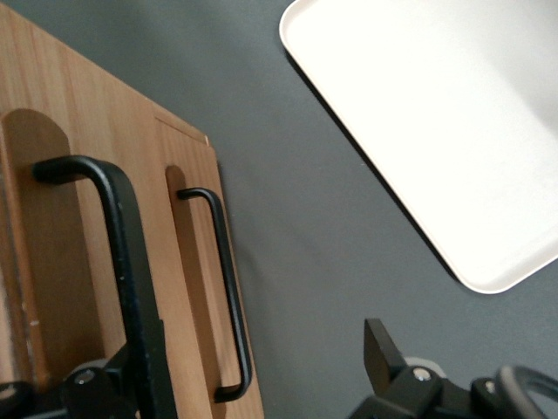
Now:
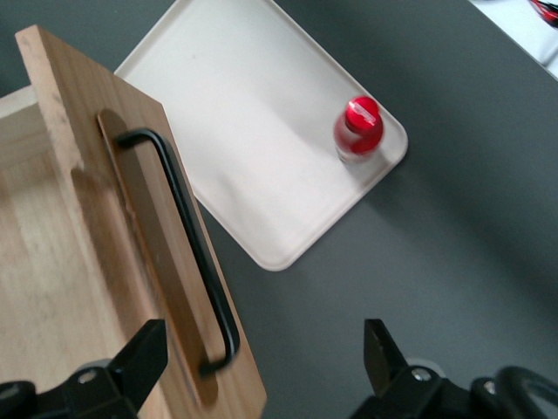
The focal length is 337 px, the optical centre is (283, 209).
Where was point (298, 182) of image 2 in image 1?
[529, 182]
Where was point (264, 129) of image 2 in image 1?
[491, 105]
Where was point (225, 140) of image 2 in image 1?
[433, 112]
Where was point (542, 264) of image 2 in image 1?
out of view
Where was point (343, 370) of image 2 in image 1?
out of view
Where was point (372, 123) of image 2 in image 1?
out of view
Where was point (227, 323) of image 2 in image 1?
moved
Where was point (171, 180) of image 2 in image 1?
moved
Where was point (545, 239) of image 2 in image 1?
out of view
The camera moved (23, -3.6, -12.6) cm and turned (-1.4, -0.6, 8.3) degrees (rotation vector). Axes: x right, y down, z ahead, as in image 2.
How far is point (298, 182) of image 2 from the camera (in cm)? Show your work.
Match in image 1: (529, 182)
Lens distortion: small
With the camera's turn undone = (529, 182) rotated by (1.4, 0.6, -8.3) degrees = (528, 138)
Parallax in x = 528 − 298 = 230 px
Pixels from centre = 528 − 283 = 245 px
Depth = (focal length × move right − pixels from centre × move ahead) / parallax = (337 × 23 − 245 × (-12.6)) / 230 = (7751 − (-3087)) / 230 = 10838 / 230 = 47.1 cm
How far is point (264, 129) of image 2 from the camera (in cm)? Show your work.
Match in image 1: (491, 105)
Lens distortion: small
With the camera's turn undone = (491, 105) rotated by (1.4, 0.6, -8.3) degrees = (480, 65)
Parallax in x = 480 − 264 = 216 px
Pixels from centre = 480 − 283 = 197 px
Depth = (focal length × move right − pixels from centre × move ahead) / parallax = (337 × 23 − 197 × (-12.6)) / 216 = (7751 − (-2482.2)) / 216 = 10233.2 / 216 = 47.4 cm
